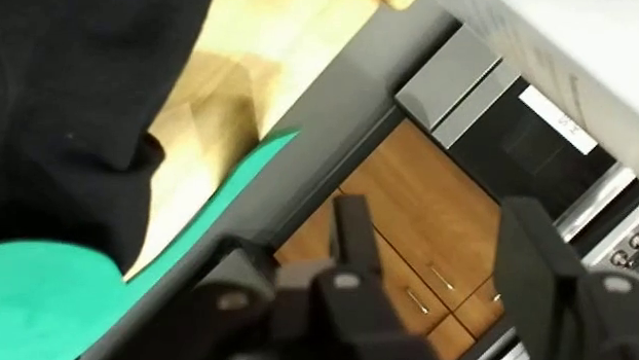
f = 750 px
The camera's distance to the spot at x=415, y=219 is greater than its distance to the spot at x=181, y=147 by 1.9 m.
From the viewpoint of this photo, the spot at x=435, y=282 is 2.2 m away.
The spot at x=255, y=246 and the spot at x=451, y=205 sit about 0.7 m from each other.
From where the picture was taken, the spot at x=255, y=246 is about 2.5 m away.
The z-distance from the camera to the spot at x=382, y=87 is 2.4 m.
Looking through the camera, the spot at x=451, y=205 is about 2.3 m away.
